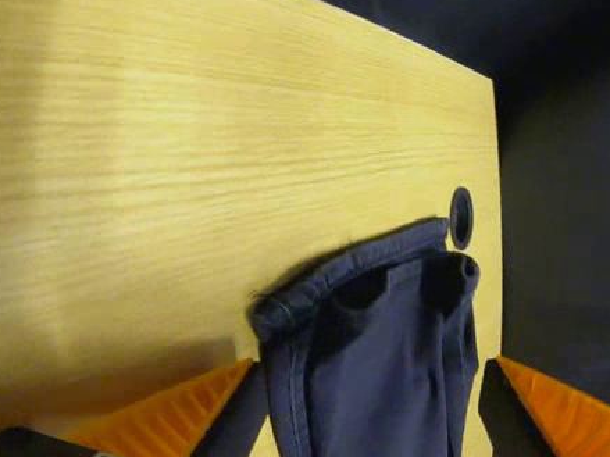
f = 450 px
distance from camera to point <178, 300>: 13.9cm
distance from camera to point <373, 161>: 23.5cm
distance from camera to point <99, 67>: 10.8cm
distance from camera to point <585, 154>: 39.8cm
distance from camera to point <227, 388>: 13.0cm
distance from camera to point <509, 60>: 44.3cm
